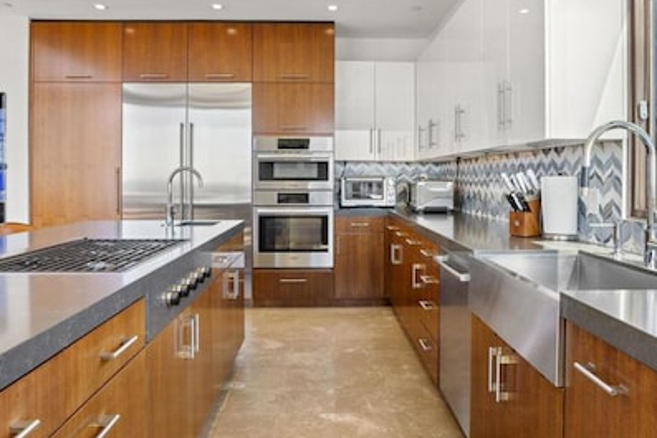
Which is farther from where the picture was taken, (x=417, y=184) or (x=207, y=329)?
(x=417, y=184)

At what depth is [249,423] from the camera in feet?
8.63

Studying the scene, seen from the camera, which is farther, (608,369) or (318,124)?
(318,124)

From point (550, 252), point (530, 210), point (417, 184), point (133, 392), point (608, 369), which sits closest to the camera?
point (608, 369)

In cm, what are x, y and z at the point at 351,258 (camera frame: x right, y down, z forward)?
(22, 35, 488)

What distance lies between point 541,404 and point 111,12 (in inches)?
173

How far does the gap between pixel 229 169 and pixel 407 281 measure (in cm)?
195

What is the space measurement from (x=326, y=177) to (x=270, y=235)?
0.72 metres

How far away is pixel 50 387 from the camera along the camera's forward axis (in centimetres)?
100

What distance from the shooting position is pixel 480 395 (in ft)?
6.62

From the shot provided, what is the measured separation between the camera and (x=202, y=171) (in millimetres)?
4736

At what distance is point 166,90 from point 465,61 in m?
2.64

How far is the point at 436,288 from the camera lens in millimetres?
2861

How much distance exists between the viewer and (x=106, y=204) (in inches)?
187

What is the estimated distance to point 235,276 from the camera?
320 centimetres

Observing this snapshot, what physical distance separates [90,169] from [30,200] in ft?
1.93

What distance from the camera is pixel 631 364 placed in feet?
3.33

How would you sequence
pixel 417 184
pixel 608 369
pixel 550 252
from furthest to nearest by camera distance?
1. pixel 417 184
2. pixel 550 252
3. pixel 608 369

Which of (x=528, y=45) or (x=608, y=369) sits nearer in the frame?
(x=608, y=369)

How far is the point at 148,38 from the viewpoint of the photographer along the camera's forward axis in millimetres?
4650

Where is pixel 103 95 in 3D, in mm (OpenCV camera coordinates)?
(-1952, -1088, 4685)

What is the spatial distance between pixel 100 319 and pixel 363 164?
4282 millimetres

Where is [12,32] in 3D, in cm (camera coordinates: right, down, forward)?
(-274, -163, 467)
